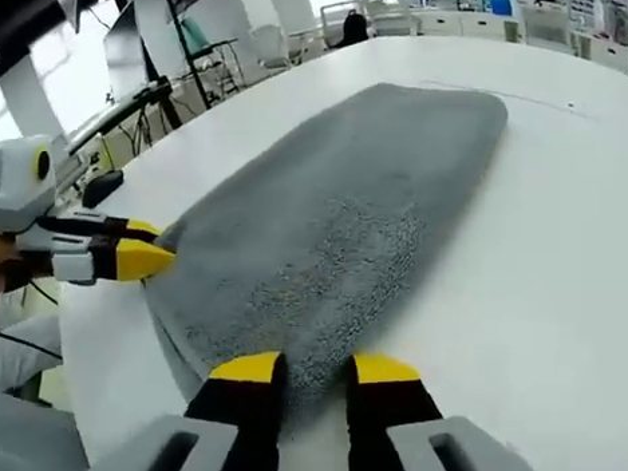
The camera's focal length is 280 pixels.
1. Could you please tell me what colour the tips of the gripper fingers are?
The tips of the gripper fingers are yellow.
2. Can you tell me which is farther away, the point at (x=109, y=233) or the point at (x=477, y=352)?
point at (x=109, y=233)
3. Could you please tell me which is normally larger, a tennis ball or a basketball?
A basketball is normally larger than a tennis ball.
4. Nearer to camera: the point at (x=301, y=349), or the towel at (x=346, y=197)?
point at (x=301, y=349)
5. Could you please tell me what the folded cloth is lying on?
A white table
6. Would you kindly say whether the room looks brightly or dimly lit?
The room looks brightly lit, with strong light coming in at the left.
